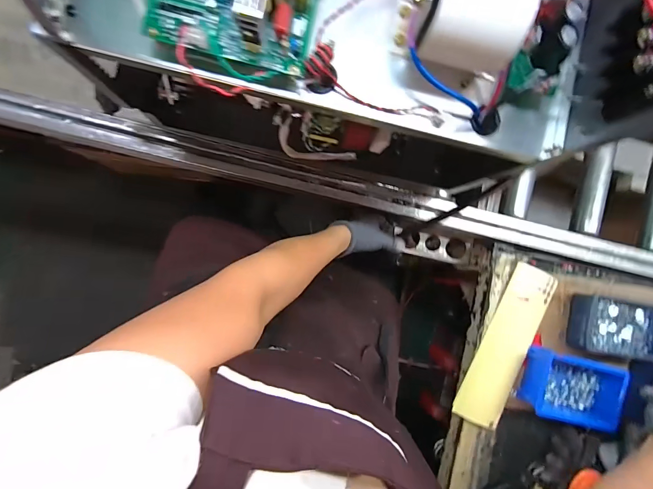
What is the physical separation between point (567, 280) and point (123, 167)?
3.945 feet

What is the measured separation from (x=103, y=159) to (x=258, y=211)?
1.531 feet

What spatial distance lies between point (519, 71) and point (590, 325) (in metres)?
0.445

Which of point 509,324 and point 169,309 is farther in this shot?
point 509,324

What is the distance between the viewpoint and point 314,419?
7.86 inches

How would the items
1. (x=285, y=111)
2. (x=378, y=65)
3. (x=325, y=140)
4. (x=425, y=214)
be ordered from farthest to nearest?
(x=425, y=214)
(x=325, y=140)
(x=285, y=111)
(x=378, y=65)

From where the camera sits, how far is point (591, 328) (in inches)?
21.32

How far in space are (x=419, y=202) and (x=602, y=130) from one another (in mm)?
317

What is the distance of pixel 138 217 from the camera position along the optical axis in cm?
120.6

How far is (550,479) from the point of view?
564 mm

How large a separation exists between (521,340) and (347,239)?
1.122ft

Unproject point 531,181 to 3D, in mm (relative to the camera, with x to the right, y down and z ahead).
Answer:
(363, -111, 600)

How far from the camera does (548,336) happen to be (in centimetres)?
57.1

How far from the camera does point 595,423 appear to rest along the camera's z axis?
1.819 ft

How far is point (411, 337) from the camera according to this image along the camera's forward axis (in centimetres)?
101.2

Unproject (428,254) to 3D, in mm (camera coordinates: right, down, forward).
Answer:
(186, 18, 624)

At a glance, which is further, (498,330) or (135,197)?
(135,197)

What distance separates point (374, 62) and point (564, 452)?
67.4 centimetres

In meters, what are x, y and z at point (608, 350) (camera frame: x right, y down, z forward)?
(0.461, 0.174, 0.545)

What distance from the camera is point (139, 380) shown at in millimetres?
184

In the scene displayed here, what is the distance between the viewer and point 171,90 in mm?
463

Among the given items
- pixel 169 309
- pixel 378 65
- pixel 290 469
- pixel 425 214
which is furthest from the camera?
pixel 425 214

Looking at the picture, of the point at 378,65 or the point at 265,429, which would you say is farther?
the point at 378,65
